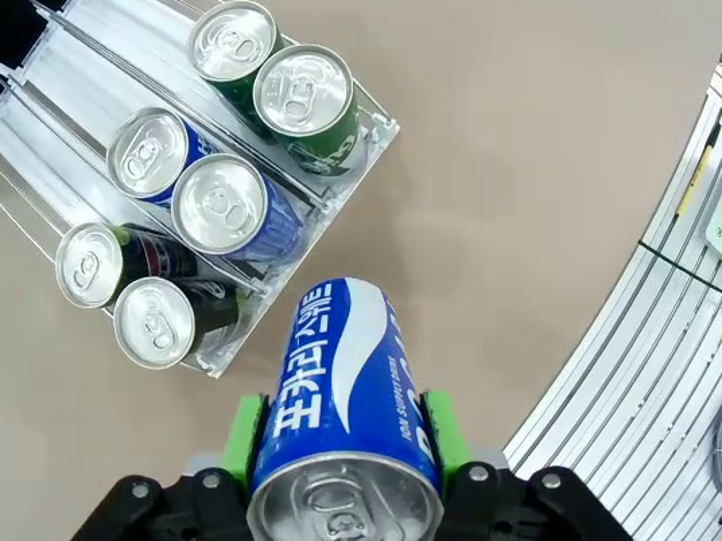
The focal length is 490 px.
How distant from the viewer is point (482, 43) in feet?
1.228

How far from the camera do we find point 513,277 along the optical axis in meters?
0.370

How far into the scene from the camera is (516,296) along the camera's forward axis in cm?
36.9

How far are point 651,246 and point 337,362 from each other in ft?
1.626

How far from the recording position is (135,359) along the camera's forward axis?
253mm

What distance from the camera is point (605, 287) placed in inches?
14.35

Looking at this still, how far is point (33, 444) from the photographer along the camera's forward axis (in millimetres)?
390

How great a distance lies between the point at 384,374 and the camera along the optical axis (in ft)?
0.447

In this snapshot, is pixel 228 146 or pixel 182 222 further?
pixel 228 146

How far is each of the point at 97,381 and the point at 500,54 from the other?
45.6cm

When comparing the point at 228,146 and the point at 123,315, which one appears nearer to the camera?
the point at 123,315

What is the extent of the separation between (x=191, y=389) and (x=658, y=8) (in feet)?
1.850

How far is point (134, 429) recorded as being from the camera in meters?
0.384

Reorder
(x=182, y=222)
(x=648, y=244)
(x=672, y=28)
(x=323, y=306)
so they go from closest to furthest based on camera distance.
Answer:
(x=323, y=306) → (x=182, y=222) → (x=672, y=28) → (x=648, y=244)

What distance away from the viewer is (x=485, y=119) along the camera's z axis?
373 mm

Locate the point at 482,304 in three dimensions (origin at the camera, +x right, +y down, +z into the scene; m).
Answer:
(0.095, 0.027, 0.371)

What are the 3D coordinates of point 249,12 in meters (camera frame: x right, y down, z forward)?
(-0.061, -0.144, 0.240)

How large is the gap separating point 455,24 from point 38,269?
443mm

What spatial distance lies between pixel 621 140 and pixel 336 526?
0.390 meters

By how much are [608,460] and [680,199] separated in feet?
1.050

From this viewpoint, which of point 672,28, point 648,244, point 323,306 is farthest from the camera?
point 648,244

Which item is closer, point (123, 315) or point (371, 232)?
point (123, 315)

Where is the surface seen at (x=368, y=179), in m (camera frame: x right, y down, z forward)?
(0.006, -0.071, 0.377)
